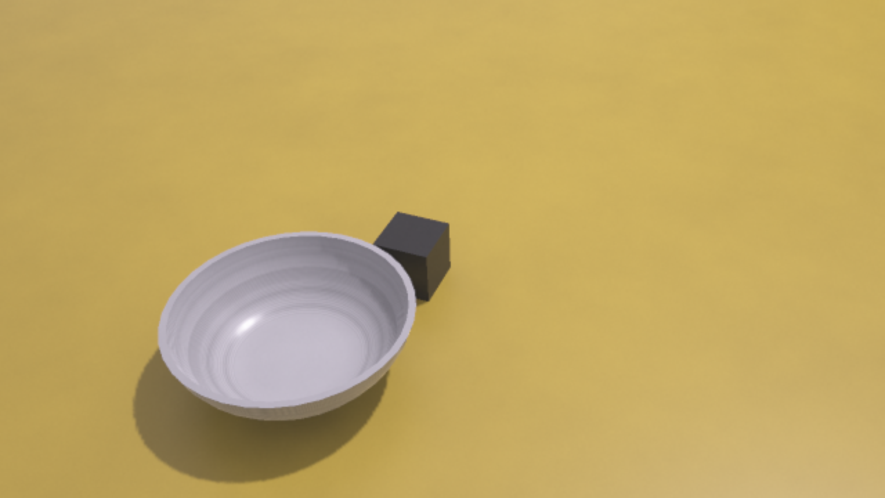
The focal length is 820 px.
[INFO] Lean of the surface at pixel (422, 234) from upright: 90°
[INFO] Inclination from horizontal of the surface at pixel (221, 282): 63°
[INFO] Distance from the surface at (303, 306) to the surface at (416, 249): 6 centimeters
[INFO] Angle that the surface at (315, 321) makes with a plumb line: 89°
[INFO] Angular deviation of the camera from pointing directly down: 51°
